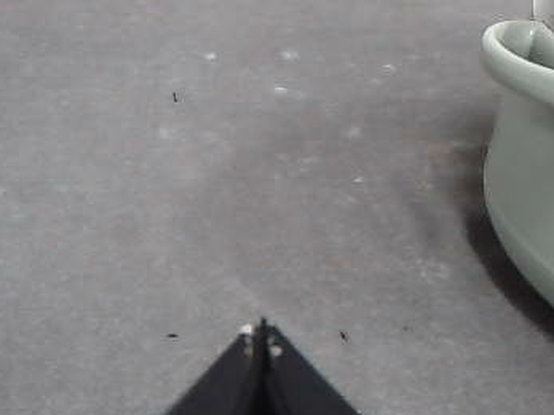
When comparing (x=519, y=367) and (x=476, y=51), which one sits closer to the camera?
(x=519, y=367)

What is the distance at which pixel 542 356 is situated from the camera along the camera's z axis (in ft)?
0.999

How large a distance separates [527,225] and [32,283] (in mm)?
221

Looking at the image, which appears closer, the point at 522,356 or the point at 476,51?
the point at 522,356

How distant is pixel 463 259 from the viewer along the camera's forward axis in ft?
1.186

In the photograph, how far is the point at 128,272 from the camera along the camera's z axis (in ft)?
1.123

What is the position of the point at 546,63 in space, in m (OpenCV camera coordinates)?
(0.104, -0.056, 0.283)

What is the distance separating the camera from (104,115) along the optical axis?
48.8cm

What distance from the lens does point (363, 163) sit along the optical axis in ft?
1.456

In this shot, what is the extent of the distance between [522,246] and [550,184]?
3.5 cm

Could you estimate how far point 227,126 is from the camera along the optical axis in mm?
480

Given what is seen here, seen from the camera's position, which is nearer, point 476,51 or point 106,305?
point 106,305

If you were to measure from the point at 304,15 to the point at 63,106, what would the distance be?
27.9 centimetres

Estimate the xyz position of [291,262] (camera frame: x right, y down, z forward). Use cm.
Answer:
(0.7, 2.7, 35.4)

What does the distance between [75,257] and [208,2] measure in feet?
1.410

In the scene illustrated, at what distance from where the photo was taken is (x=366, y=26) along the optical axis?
0.662 meters

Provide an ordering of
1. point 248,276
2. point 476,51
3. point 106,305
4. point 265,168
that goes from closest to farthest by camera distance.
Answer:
point 106,305, point 248,276, point 265,168, point 476,51

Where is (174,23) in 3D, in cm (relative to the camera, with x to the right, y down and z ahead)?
(-9.3, -16.8, 65.7)

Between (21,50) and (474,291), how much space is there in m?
0.422

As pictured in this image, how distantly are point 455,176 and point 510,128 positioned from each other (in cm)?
11.3

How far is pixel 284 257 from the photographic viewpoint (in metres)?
0.358

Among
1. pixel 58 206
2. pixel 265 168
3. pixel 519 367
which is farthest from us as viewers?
pixel 265 168

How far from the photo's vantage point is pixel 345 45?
0.619 meters
